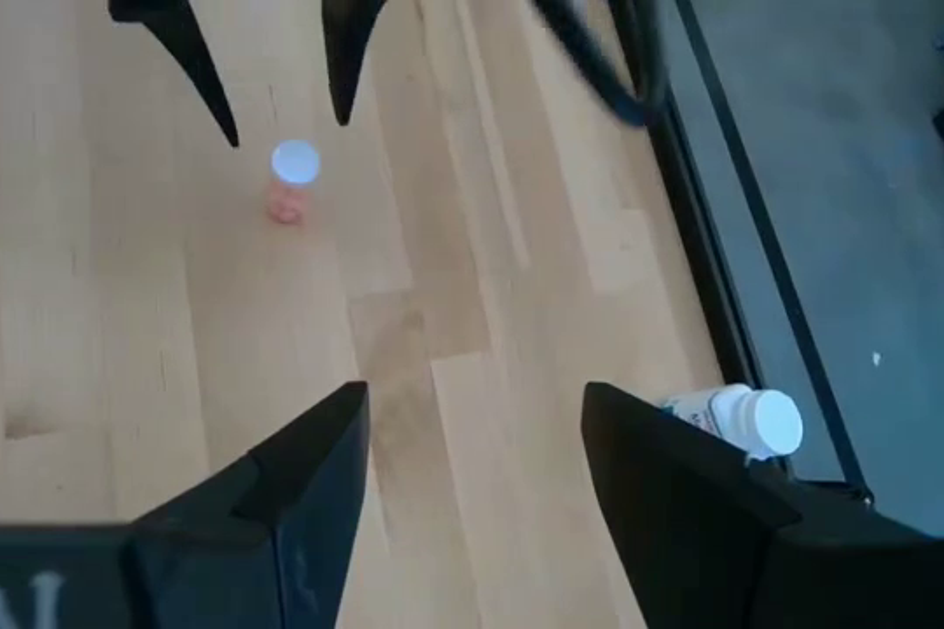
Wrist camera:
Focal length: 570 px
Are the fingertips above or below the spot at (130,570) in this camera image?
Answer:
above
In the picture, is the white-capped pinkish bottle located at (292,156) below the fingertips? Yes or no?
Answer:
no
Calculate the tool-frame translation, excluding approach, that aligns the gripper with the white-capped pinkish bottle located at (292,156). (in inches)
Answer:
left 3.2 in, up 1.0 in
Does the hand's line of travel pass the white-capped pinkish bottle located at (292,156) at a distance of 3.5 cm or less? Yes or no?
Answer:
no
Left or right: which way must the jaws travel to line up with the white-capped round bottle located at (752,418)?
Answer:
right
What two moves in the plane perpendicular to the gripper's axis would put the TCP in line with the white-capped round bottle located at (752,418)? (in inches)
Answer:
right 7.6 in, down 5.1 in
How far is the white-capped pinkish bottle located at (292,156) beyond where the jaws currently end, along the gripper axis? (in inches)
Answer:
8.8 in
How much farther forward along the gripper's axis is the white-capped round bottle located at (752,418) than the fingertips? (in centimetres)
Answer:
20.6 cm
